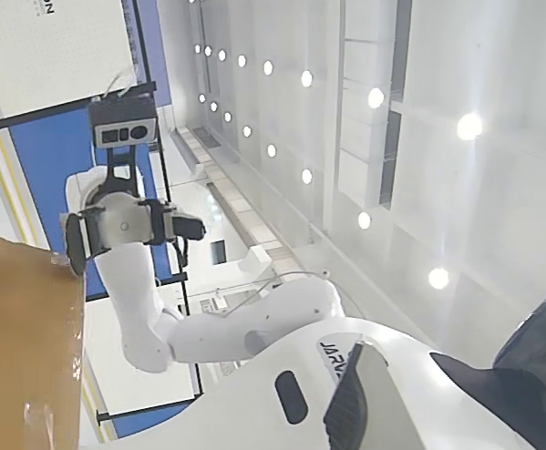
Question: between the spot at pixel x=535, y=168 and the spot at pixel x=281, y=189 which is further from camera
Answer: spot at pixel x=281, y=189

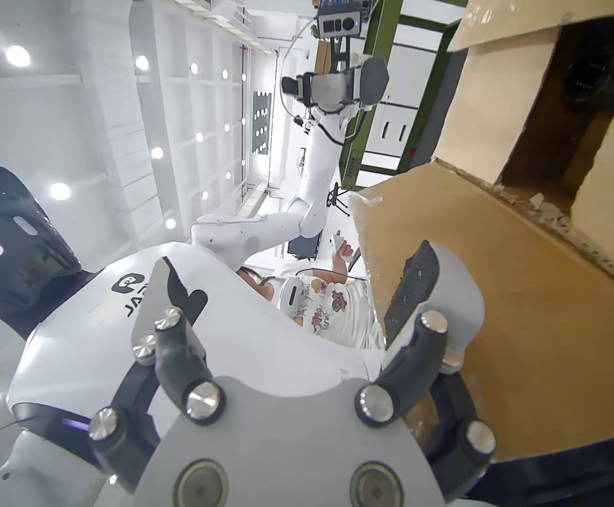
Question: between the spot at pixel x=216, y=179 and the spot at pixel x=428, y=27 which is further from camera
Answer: spot at pixel x=216, y=179

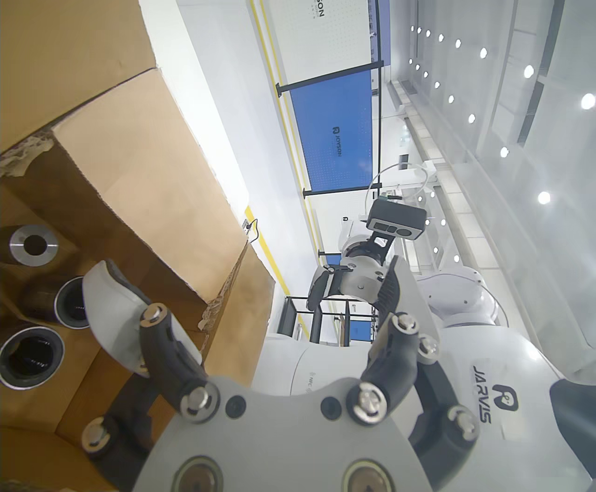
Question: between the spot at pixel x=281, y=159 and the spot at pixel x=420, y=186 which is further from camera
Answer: spot at pixel x=420, y=186

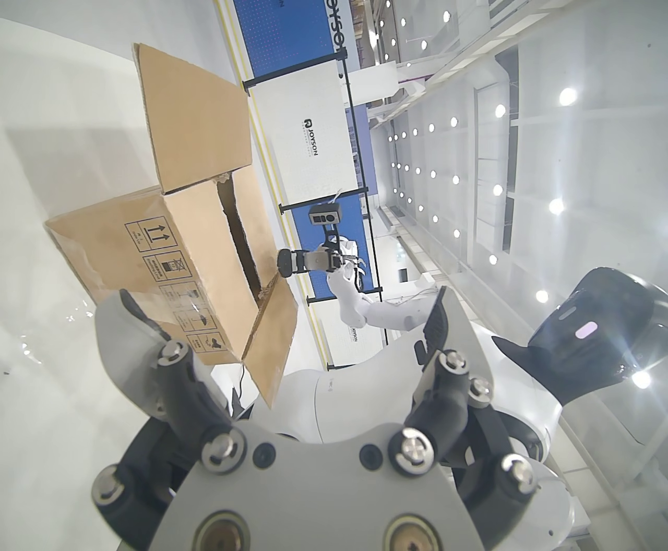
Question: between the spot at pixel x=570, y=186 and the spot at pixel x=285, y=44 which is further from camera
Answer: spot at pixel x=570, y=186

